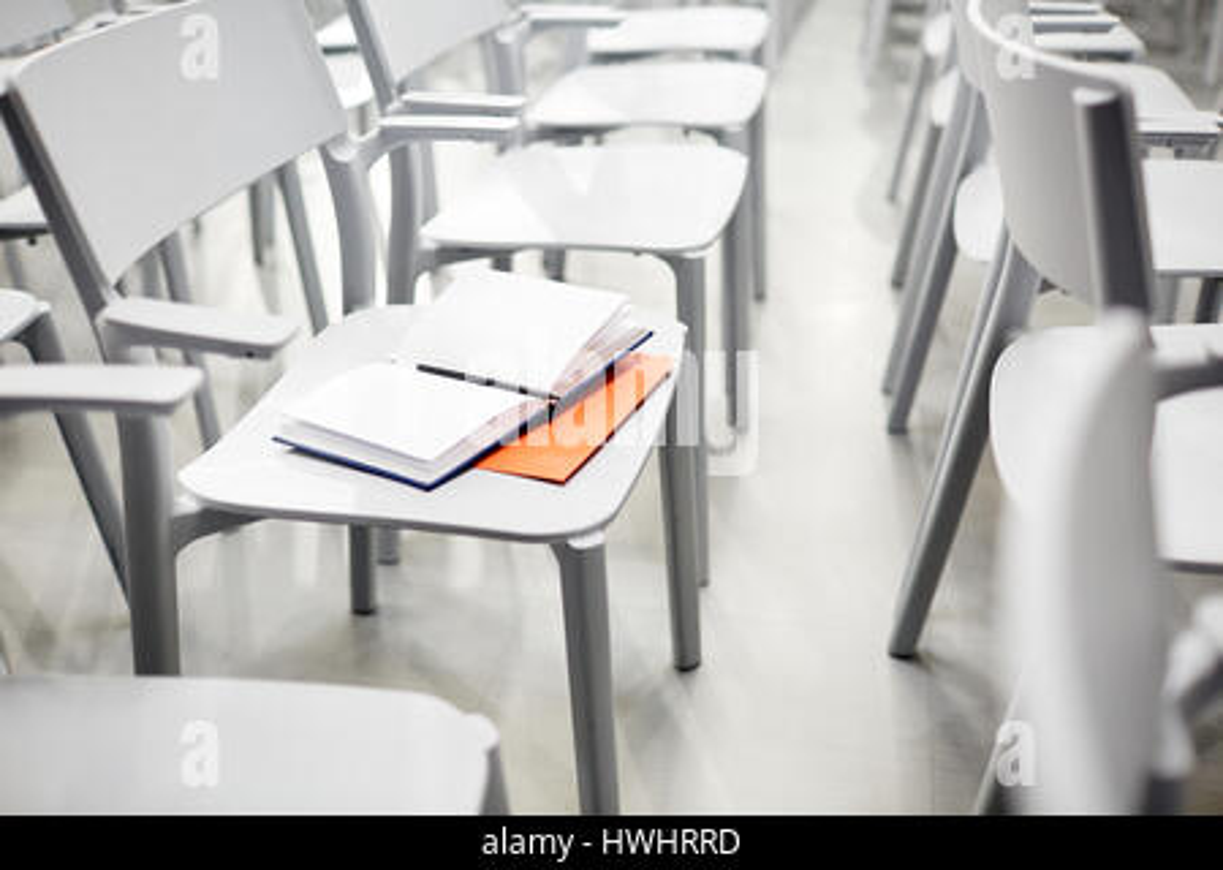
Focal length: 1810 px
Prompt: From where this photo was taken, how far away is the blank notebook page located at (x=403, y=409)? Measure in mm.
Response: About 1630 millimetres.

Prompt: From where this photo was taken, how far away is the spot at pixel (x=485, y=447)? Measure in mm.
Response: About 1593 millimetres.

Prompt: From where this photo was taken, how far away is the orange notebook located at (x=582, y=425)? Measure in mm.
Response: About 1643 millimetres.

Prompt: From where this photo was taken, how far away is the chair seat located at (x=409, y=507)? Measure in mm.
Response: About 1522 millimetres.

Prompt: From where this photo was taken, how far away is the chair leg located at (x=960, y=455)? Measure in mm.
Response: About 1888 millimetres.

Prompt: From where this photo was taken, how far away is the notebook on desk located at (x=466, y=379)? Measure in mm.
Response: About 1701 millimetres.

